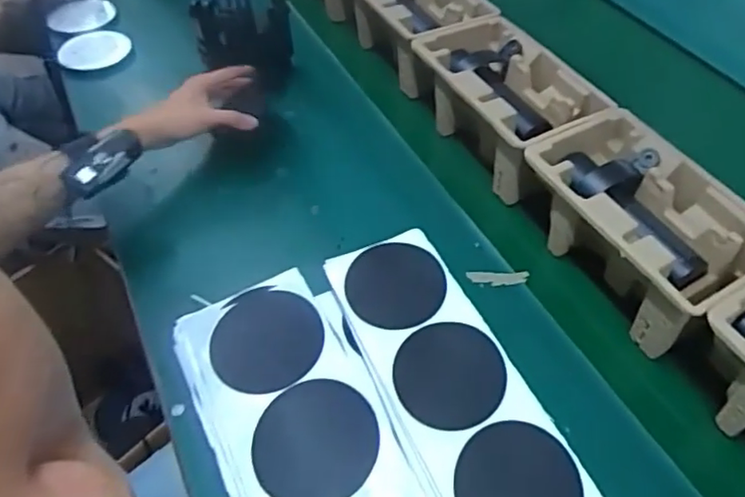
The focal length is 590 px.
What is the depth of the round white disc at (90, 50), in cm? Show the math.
Edges: (56, 59), (132, 43)
Physical size ≈ 11.3 cm
Apparent size = √((132 - 56)² + (59 - 43)²) = 78 px
Depth = focal length · physical size / apparent size = 590 · 11.3 / 78 = 85.5 cm
